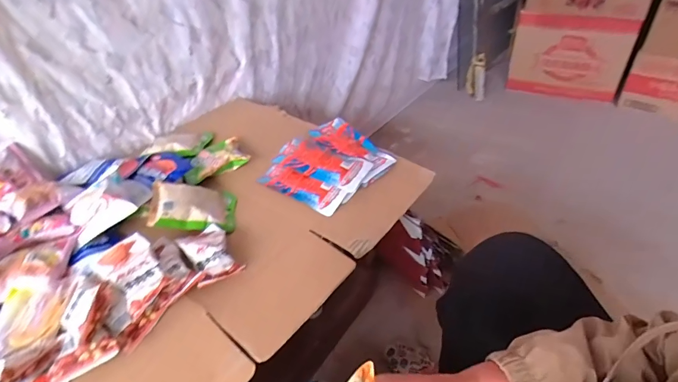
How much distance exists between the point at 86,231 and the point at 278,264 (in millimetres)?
325

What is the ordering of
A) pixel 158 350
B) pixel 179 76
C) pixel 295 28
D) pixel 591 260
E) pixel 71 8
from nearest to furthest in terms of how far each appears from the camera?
1. pixel 158 350
2. pixel 71 8
3. pixel 179 76
4. pixel 295 28
5. pixel 591 260

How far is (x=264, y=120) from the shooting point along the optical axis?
100.3 centimetres

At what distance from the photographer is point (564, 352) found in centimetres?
33.5

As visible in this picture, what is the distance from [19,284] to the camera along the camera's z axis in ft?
1.847

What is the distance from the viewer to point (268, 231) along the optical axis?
695 mm

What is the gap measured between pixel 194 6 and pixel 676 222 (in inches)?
74.83

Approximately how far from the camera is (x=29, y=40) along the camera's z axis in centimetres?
69.7

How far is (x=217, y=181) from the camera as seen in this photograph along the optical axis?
807 mm

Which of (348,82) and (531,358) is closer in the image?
(531,358)

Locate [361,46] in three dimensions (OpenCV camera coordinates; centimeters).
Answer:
(8.1, -52.4, 139.0)

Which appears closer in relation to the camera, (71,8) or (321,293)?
(321,293)

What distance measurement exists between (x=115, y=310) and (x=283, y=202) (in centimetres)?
33.4

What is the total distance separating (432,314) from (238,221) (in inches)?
23.91

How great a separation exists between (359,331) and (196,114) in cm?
71.7

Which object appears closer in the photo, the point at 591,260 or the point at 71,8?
the point at 71,8

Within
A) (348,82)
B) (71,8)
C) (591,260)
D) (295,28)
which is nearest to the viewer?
(71,8)

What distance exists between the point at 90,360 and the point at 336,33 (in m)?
1.164

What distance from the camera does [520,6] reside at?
177.7cm

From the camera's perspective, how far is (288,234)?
2.243ft

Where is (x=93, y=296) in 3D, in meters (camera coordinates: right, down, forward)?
(-0.318, 0.137, 0.495)

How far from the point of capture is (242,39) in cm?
102.0

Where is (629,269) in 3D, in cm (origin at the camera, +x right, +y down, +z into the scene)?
(118.5, 32.1, 156.1)
